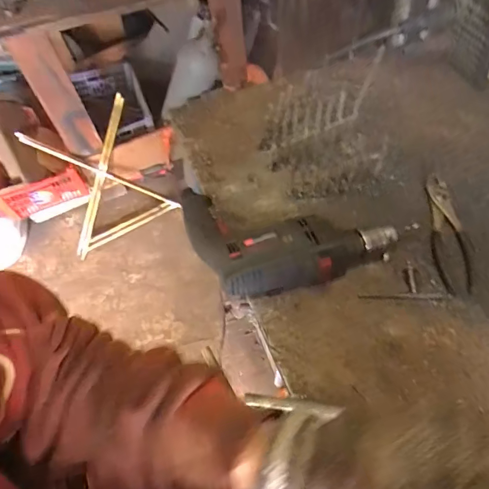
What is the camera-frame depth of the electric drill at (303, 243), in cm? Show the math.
Edge pixels: (180, 200), (397, 242)
Actual span parallel to the image plane: about 31.8 cm
Apparent span = sqrt((397 - 180)^2 + (242 - 200)^2) = 221 px
Focal length: about 390 px
Distance = focal length * actual span / apparent span = 390 * 31.8 / 221 = 56.1 cm
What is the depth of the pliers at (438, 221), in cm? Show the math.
Edge pixels: (430, 175), (454, 295)
Actual span parallel to the image plane: about 17.8 cm
Apparent span = sqrt((454 - 430)^2 + (295 - 175)^2) = 122 px
Distance = focal length * actual span / apparent span = 390 * 17.8 / 122 = 56.9 cm
